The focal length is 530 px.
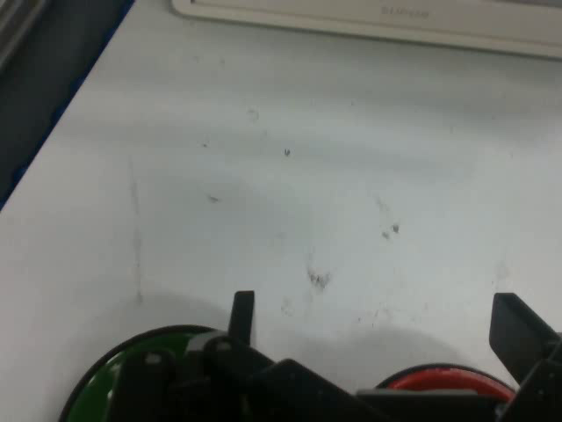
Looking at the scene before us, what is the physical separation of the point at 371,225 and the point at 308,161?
0.08m

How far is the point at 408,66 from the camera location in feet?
1.80

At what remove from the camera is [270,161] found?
49.2 cm

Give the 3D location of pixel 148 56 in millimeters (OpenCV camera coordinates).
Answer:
(-131, -152, 527)

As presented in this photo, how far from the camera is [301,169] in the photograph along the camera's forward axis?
491 millimetres

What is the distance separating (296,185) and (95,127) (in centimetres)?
19.3

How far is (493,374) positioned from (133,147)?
364mm

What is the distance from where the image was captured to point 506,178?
50.6cm

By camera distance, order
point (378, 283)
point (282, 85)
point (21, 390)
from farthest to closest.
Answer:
1. point (282, 85)
2. point (378, 283)
3. point (21, 390)

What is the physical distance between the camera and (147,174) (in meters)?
0.48

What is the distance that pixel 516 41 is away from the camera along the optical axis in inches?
20.38

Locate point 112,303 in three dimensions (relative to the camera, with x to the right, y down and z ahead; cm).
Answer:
(-13.6, 7.5, 42.9)

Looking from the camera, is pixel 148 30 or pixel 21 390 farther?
pixel 148 30

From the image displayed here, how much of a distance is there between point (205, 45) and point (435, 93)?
0.24 m

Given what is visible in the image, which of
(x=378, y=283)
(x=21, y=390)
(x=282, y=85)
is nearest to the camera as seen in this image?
(x=21, y=390)

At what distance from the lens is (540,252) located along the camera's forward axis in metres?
0.48

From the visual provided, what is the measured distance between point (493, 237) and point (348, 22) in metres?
0.24

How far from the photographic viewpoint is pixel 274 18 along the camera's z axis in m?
0.51

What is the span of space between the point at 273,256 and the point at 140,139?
0.17 meters

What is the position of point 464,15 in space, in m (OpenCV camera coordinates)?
(0.168, -0.180, 0.495)

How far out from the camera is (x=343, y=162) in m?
0.50

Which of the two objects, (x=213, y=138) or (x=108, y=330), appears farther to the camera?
(x=213, y=138)

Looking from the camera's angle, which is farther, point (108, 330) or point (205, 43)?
point (205, 43)
